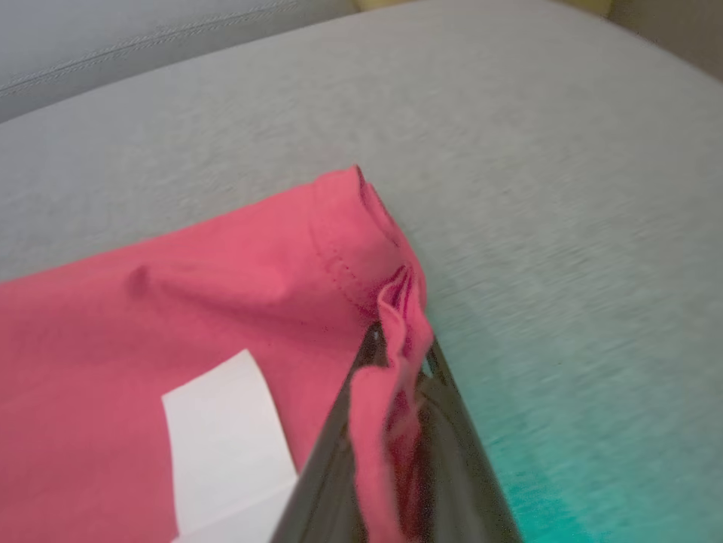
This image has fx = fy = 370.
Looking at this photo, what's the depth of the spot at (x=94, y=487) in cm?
Approximately 9.3 centimetres

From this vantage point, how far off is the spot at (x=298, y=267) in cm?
Approximately 10.8 centimetres

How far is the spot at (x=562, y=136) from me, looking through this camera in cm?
Approximately 16.2 centimetres

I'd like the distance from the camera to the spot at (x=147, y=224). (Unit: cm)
Approximately 15.2 centimetres

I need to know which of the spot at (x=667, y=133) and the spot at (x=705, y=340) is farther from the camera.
The spot at (x=667, y=133)

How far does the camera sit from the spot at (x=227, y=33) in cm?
Approximately 41.9 centimetres

